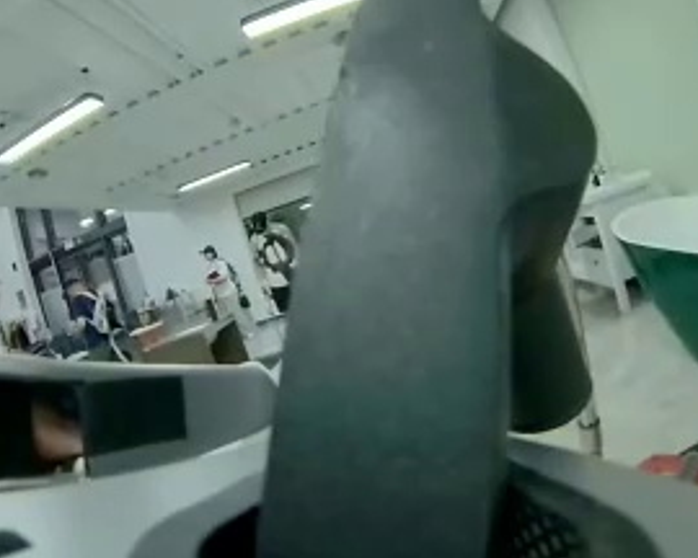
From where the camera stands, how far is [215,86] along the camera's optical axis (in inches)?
134.79

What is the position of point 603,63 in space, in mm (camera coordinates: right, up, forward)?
(1769, 1505, 2130)

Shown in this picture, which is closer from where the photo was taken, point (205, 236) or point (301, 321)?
point (301, 321)

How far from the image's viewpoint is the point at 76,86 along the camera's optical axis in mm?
2608

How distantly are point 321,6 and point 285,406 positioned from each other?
2751mm

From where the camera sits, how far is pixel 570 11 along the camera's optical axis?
223.9cm

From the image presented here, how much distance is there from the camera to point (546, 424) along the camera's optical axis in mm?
115

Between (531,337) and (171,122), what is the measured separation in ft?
14.714

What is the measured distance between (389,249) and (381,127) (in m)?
0.023

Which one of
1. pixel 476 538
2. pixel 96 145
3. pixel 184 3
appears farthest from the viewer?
pixel 96 145

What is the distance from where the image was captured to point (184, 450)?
0.116m

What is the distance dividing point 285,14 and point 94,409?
2.694 meters

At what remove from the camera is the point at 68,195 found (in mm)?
4183

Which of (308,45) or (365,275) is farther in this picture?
(308,45)

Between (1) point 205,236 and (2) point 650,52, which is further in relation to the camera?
(1) point 205,236

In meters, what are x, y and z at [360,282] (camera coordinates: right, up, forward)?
(0.002, -0.001, 0.065)

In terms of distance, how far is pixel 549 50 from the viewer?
254.0cm

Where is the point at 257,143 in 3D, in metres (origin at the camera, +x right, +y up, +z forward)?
(-1.127, 1.599, 4.493)

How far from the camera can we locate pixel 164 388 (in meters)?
0.115

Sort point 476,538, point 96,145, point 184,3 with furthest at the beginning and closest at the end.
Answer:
point 96,145, point 184,3, point 476,538

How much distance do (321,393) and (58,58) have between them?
3339mm

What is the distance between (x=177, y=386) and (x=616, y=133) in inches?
123.59

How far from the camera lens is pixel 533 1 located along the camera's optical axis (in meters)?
2.465
